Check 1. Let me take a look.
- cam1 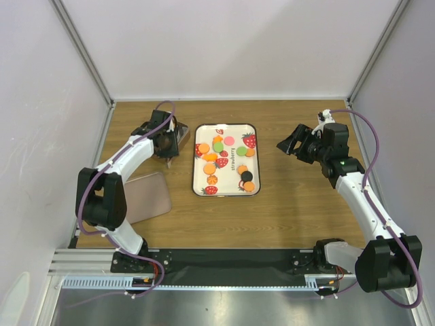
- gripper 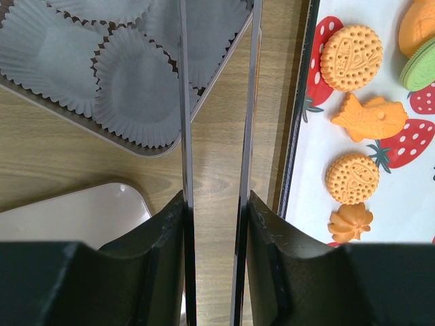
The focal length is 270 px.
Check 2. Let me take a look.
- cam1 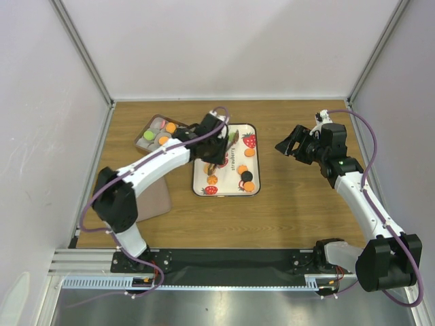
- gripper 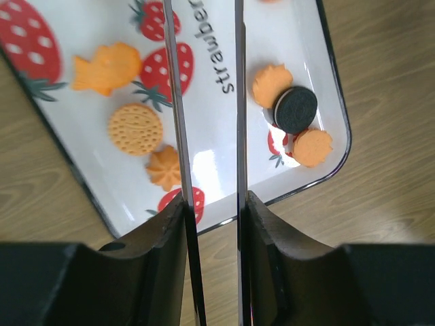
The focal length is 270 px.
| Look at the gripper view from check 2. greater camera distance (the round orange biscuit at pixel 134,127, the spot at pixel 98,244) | the spot at pixel 98,244 |
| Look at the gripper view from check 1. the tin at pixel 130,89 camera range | 7.9 inches |
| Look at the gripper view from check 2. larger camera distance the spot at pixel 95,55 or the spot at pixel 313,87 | the spot at pixel 313,87 |
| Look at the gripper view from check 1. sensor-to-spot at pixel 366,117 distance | 8.5 inches |
